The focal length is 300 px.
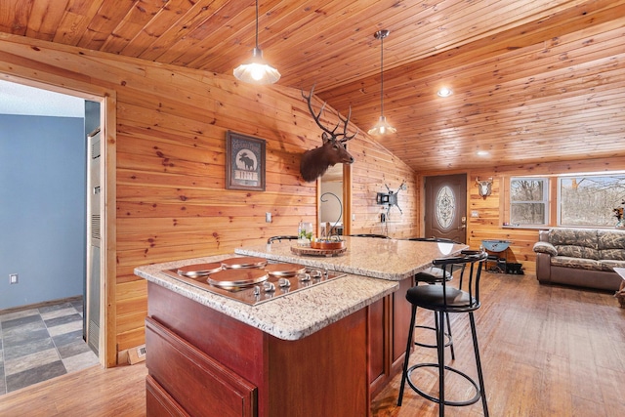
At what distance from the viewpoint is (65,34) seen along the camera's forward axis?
2004 millimetres

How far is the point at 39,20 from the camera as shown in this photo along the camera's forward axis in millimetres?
1817

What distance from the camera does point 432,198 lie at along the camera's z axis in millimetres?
7242

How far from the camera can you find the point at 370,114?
4.63 metres

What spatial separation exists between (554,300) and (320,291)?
464 cm

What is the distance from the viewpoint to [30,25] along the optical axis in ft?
6.09

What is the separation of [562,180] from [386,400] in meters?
6.20

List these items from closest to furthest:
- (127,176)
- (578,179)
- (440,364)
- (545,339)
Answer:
1. (440,364)
2. (127,176)
3. (545,339)
4. (578,179)

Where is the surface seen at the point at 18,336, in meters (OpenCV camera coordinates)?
(-2.92, 1.27, 2.95)

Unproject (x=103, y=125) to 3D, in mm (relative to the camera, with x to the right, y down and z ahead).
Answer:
(-1656, -656, 2344)

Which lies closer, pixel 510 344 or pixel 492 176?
pixel 510 344

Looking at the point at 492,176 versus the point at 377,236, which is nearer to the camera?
the point at 377,236

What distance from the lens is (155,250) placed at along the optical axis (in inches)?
103

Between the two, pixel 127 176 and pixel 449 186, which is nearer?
pixel 127 176

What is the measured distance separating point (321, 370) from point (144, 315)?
208 cm

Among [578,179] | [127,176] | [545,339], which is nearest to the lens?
[127,176]

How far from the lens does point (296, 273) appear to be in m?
1.37

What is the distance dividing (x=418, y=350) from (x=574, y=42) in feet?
10.5

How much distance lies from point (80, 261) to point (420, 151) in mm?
5893

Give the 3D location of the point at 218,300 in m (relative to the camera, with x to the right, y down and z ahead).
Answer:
(-0.32, 0.32, 1.02)

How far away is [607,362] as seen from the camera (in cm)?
244

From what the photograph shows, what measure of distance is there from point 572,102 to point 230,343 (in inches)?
185

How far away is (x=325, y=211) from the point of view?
853cm
